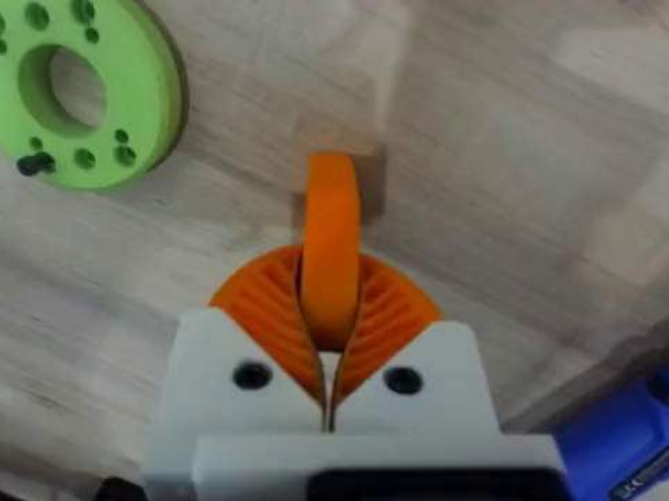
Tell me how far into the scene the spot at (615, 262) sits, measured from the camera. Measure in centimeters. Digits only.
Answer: 25.0
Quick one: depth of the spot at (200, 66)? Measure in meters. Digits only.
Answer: 0.217
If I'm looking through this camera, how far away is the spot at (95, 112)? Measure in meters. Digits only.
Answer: 0.225
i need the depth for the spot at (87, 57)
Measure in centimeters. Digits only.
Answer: 19.8
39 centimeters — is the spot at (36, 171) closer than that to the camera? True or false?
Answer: True
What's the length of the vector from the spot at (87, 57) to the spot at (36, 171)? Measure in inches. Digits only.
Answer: 2.1
